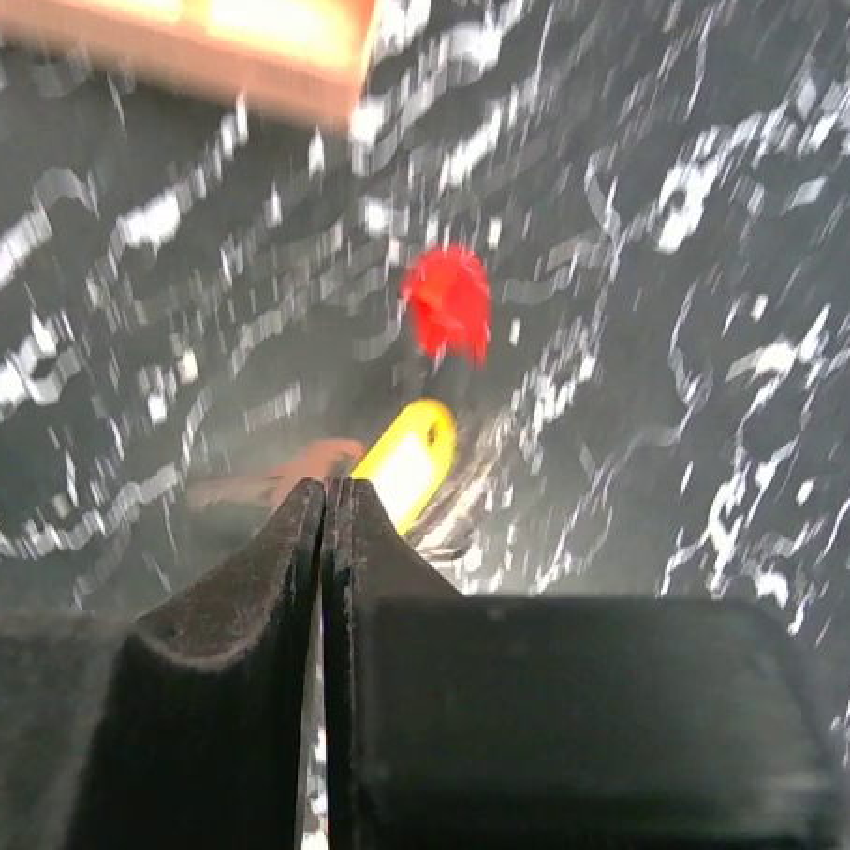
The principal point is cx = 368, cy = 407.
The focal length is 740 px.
[request] so where's the curved red fob relative to the camera? x, y, z please, in centimetres, axes x right, y down, z forward.
[reply] [3.5, -5.4, 33.4]
[request] how far is the yellow key from the camera along each axis (x right, y down, z forward)? give three numbers in centimetres.
[reply] [0.9, 1.3, 17.3]
